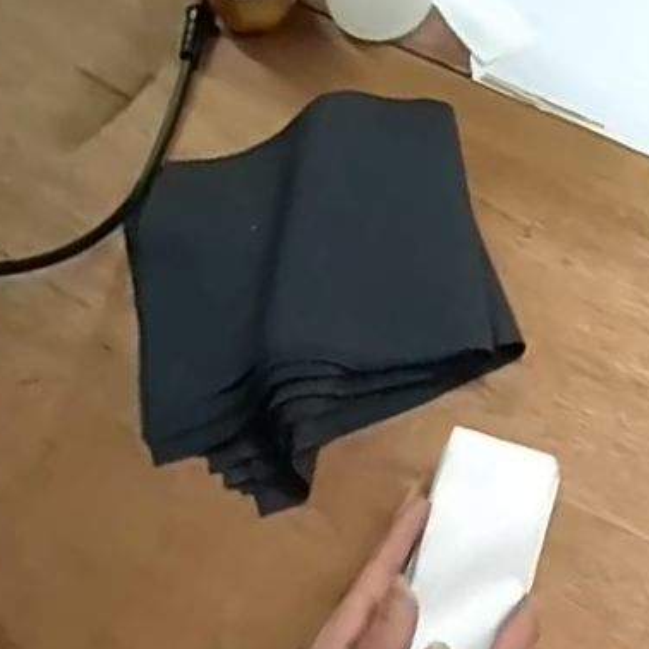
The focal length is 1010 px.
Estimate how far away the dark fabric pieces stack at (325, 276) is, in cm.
62.3
